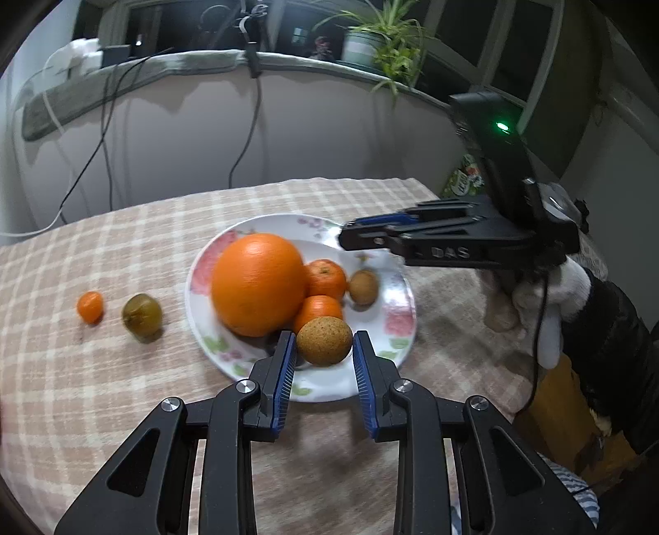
In this image, which is closer: the round tan fruit seen at (x=324, y=340) or the floral white plate? round tan fruit
I need the width of the brown fruit seen at (x=363, y=286). [centimeters] 2.6
Depth-wise, which is further back, the green fruit seen at (x=142, y=316) or the brown fruit seen at (x=363, y=286)? brown fruit
I want to know how far the round tan fruit seen at (x=324, y=340) is from the brown fruit seen at (x=363, y=286). [centimeters] 9.4
